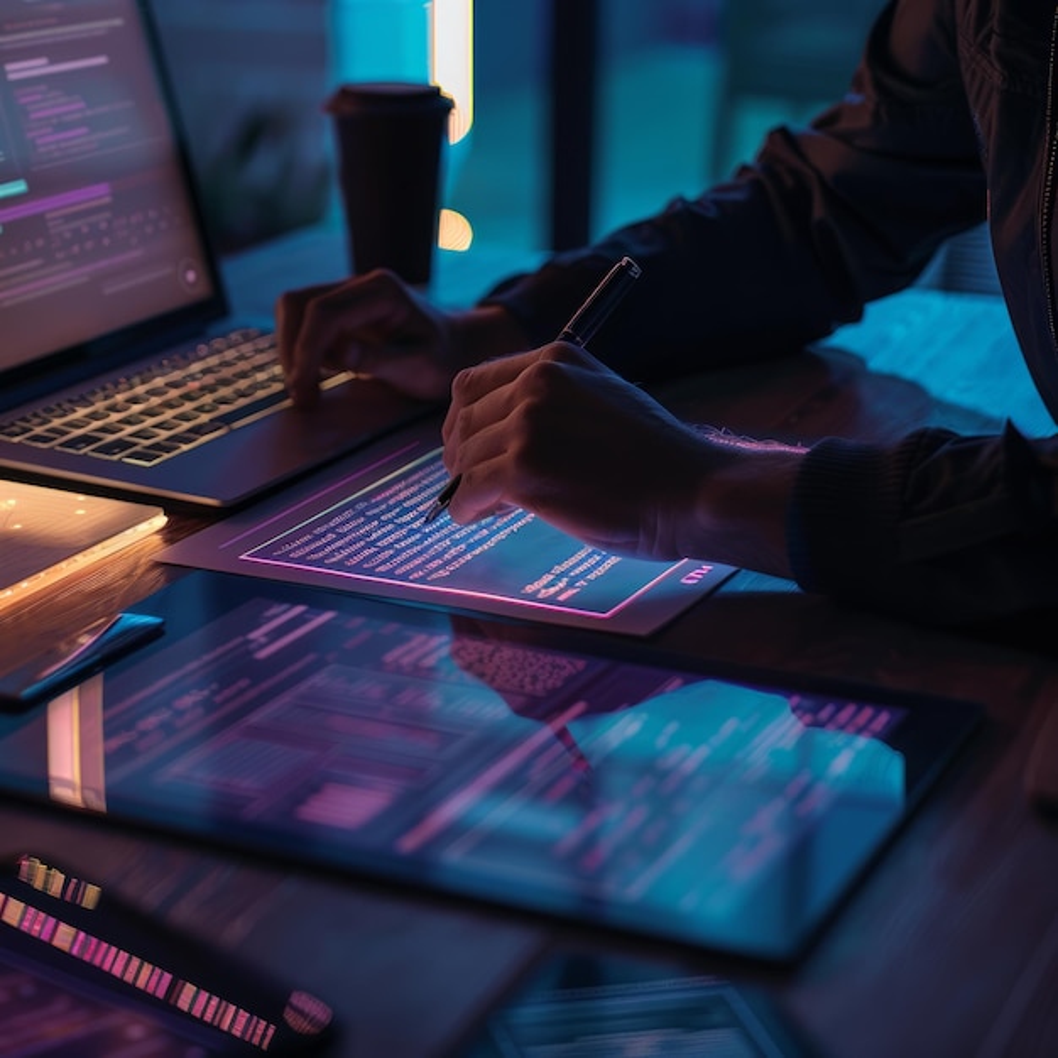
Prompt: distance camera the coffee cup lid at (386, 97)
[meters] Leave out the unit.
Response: 1.531

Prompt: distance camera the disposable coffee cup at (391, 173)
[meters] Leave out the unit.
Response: 1.550

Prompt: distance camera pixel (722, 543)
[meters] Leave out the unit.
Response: 1.037

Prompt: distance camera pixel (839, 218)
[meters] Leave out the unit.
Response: 1.409

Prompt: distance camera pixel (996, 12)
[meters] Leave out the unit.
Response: 1.222

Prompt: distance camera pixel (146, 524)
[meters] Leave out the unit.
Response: 1.110

